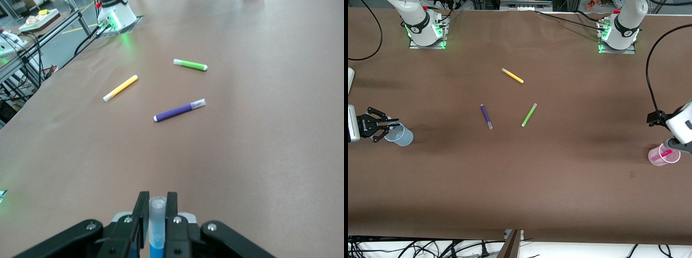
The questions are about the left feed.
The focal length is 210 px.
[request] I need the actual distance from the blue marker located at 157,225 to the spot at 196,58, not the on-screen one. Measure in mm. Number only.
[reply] 607
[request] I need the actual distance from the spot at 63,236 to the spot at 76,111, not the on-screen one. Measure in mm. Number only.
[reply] 626
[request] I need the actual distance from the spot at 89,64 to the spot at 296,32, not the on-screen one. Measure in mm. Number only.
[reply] 778
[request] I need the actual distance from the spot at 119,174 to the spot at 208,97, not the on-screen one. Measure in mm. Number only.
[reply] 283
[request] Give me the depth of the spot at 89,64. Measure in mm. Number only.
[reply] 891
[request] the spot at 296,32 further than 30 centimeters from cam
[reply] yes
